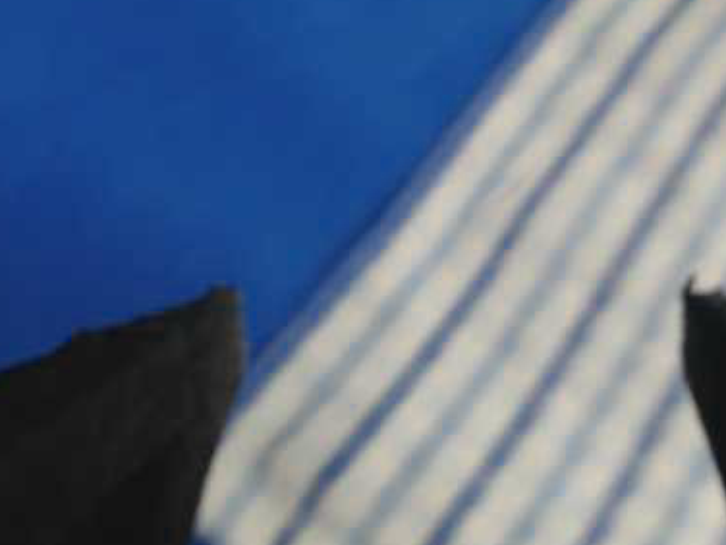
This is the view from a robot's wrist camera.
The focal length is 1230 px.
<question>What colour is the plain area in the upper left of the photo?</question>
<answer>Bright blue</answer>
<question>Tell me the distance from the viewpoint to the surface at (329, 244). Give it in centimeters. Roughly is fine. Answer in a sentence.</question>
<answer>The camera sees the surface at (329, 244) at a depth of 31 centimeters.</answer>
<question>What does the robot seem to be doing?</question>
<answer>Handling striped cloth</answer>
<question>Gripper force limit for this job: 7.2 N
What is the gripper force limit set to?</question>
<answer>7.2 N</answer>
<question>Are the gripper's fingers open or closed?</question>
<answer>The gripper's fingers are apart, so it is open.</answer>
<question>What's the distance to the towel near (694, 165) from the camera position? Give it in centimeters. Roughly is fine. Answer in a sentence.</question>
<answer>The z-distance from the camera to the towel near (694, 165) is 33 centimeters.</answer>
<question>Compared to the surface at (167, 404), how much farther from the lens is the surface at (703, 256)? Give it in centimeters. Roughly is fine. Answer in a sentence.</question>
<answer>The surface at (703, 256) sits deeper in the scene than the surface at (167, 404), by 19 centimeters.</answer>
